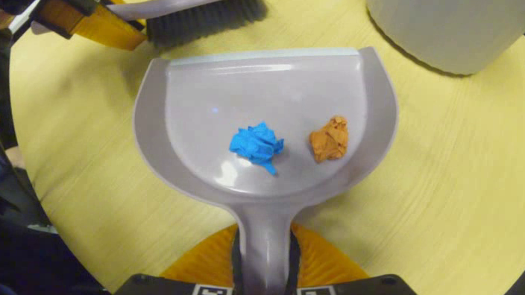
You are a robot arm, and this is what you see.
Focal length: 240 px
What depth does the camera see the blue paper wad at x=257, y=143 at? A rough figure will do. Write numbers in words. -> sixteen centimetres
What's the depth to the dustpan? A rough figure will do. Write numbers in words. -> nineteen centimetres
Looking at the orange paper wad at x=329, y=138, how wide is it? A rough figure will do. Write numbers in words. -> three centimetres
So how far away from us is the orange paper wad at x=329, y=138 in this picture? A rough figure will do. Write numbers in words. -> seventeen centimetres
